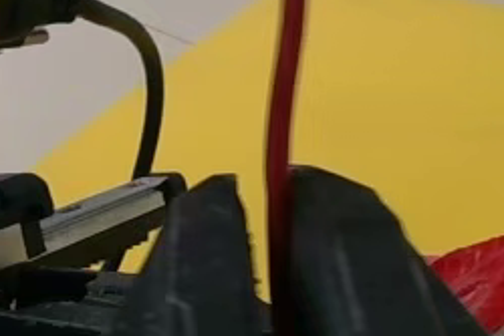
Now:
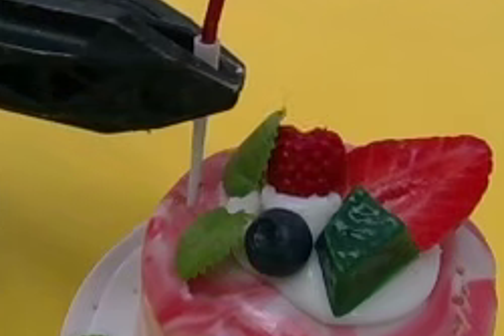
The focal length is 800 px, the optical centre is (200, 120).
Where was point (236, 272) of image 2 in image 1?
out of view
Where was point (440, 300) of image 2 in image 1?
out of view
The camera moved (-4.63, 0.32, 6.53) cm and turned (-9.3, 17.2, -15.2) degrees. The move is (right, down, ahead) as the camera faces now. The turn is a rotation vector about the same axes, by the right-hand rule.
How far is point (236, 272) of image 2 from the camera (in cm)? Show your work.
Same point in image 1: out of view, so can't triangulate
Depth by eye ≈ 16.7 cm
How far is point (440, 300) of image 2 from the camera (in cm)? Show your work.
Same point in image 1: out of view, so can't triangulate
Depth by eye ≈ 16.1 cm
